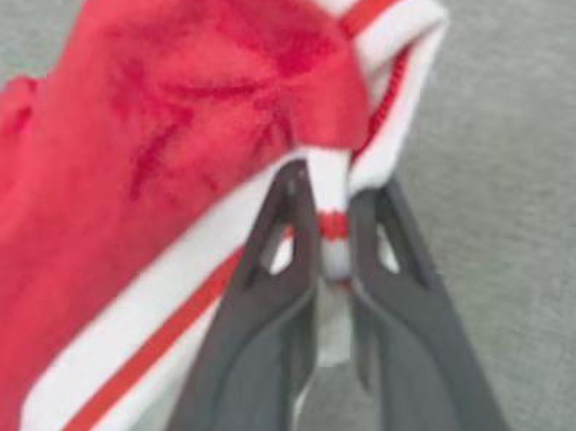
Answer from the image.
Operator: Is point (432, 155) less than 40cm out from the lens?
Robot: Yep.
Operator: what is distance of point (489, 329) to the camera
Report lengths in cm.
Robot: 19.8cm from the camera.
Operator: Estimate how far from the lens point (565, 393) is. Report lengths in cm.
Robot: Around 19.1cm.
